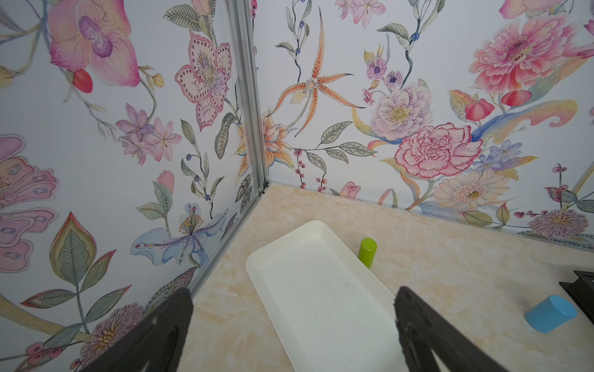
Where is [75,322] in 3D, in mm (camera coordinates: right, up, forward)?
(-276, -167, 263)

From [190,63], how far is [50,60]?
18.3cm

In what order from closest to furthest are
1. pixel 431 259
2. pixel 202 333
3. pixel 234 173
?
1. pixel 202 333
2. pixel 431 259
3. pixel 234 173

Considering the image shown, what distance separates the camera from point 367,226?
0.509 metres

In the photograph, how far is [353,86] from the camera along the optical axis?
0.454 meters

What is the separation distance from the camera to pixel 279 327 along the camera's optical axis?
0.343 meters

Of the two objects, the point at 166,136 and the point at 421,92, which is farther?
the point at 421,92

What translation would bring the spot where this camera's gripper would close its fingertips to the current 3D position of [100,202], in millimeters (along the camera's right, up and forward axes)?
(-250, 25, 173)

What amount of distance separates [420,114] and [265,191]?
44.5 centimetres

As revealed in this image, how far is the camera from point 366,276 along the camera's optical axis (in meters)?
0.379

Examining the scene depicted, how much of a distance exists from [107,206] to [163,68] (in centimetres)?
20.2

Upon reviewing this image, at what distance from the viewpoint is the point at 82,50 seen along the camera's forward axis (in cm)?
22.4

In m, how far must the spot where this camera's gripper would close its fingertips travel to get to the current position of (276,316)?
0.311

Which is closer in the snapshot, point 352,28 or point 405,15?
point 405,15

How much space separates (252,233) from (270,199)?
0.121 meters

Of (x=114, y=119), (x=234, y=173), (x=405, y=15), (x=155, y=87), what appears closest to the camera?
(x=114, y=119)

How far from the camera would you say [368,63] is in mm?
423

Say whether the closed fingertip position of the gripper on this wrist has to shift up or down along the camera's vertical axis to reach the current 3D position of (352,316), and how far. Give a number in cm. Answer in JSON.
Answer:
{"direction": "down", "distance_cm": 16.5}

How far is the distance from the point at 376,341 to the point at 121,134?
1.530 ft

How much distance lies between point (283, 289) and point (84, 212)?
1.032ft

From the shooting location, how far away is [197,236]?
45.6 centimetres

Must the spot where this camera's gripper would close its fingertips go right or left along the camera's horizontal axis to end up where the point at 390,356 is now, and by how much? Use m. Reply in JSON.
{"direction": "right", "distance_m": 0.144}

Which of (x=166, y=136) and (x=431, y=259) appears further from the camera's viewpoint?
(x=431, y=259)

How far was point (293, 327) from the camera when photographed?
1.128ft

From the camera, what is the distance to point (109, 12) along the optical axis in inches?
9.51

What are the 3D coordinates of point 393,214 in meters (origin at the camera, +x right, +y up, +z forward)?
(0.257, -0.079, 0.539)

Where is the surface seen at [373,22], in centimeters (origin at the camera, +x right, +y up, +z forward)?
(14.7, 27.6, 38.7)
